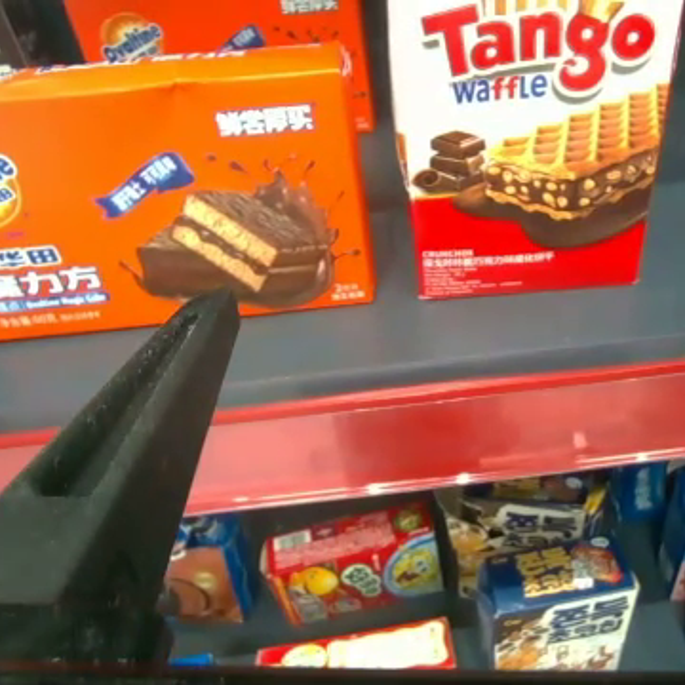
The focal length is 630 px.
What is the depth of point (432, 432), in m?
0.247
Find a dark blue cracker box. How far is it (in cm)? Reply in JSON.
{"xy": [558, 588], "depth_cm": 44.5}
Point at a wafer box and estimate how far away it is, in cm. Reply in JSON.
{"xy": [529, 77], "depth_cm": 21.9}
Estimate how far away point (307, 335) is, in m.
0.267
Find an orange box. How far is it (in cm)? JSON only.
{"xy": [101, 189], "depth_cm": 23.6}
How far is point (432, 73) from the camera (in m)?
0.216
